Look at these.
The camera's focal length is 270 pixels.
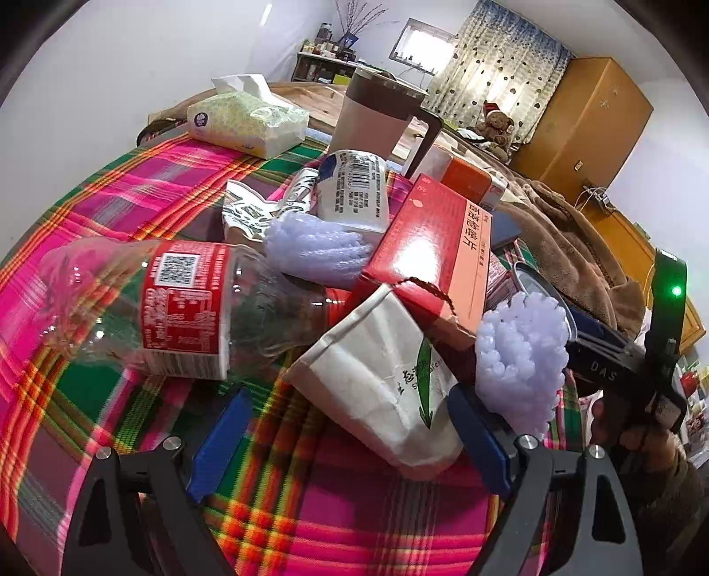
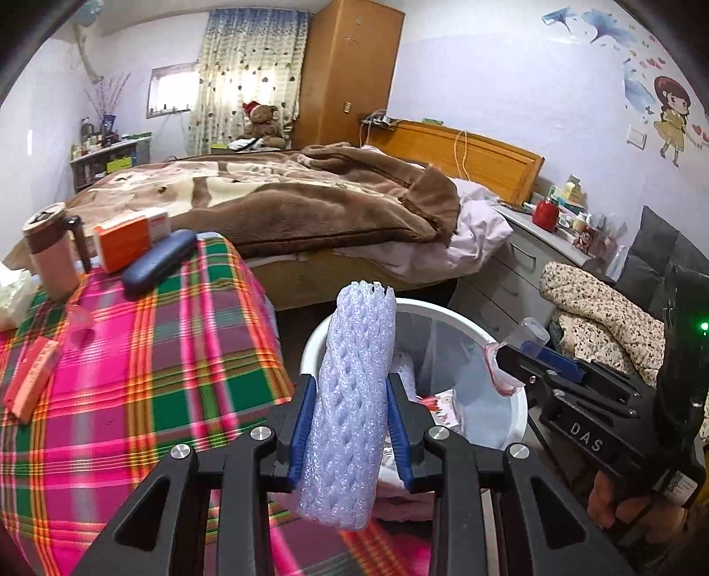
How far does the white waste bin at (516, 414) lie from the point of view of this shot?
approximately 9.0in
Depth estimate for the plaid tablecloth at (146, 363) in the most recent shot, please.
approximately 8.2in
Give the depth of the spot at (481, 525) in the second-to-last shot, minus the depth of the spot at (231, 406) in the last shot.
-3.6in
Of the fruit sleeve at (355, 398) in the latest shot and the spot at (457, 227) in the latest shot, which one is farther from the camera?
the spot at (457, 227) in the latest shot
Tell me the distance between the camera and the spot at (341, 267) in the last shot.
approximately 28.5in
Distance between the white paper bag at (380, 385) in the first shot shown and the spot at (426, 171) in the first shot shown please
approximately 12.3in
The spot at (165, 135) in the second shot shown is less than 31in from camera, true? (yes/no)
no
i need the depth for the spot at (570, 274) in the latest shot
approximately 19.2in
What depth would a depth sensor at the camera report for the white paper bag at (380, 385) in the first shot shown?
approximately 3.7in
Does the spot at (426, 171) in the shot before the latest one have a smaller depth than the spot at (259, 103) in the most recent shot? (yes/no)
yes
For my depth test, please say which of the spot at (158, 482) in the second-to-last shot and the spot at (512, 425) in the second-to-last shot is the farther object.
the spot at (512, 425) in the second-to-last shot
